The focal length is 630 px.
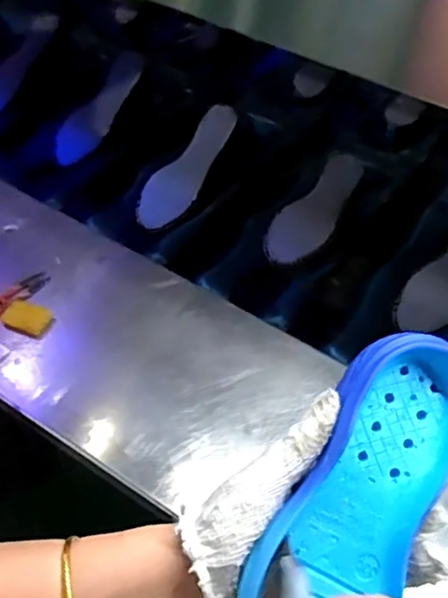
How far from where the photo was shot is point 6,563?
0.36 meters

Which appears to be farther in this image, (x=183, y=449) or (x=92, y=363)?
(x=92, y=363)

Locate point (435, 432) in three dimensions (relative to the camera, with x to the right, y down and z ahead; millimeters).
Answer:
(127, 81, 364)

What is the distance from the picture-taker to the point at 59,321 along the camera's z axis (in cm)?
73.4

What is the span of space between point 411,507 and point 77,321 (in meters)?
0.48

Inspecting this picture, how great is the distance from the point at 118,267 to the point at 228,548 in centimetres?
49.8

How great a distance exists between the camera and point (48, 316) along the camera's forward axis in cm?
73.3

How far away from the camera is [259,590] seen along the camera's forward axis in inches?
12.76

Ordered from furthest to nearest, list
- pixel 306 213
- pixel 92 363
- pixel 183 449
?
pixel 306 213 → pixel 92 363 → pixel 183 449

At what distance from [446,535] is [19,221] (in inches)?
24.91

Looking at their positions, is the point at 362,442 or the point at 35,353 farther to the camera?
the point at 35,353

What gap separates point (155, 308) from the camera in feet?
2.44

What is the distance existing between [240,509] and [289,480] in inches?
1.25

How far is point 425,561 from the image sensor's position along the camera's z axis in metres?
0.34

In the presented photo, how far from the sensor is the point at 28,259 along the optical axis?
0.79 m

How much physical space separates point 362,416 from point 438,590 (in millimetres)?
265

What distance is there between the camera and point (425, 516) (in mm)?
345

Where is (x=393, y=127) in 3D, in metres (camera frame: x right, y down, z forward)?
(0.277, -0.276, 1.014)

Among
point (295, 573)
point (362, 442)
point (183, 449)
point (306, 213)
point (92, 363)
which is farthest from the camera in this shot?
point (306, 213)

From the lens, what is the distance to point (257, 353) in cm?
70.4

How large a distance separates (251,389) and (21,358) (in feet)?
0.84

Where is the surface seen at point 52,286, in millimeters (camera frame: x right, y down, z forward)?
(-204, -12, 768)

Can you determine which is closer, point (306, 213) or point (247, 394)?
point (247, 394)
